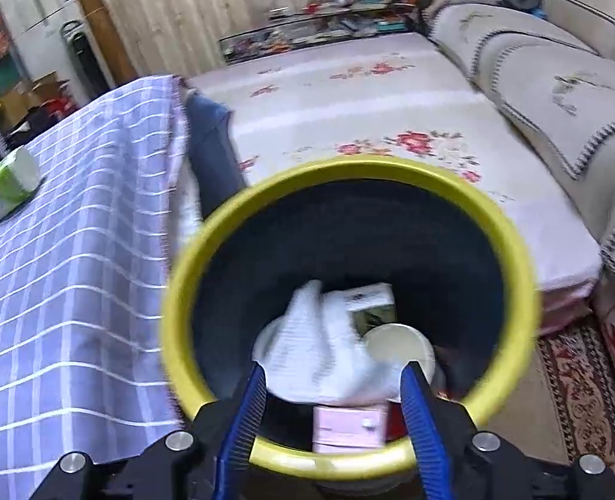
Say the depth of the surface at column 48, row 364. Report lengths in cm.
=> About 15.9 cm
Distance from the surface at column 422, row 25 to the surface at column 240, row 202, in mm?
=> About 2220 mm
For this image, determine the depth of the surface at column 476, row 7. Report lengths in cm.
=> About 128.1 cm
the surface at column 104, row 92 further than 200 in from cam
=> No
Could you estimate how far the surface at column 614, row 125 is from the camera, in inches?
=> About 22.4 in
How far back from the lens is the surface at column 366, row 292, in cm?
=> About 35.1 cm
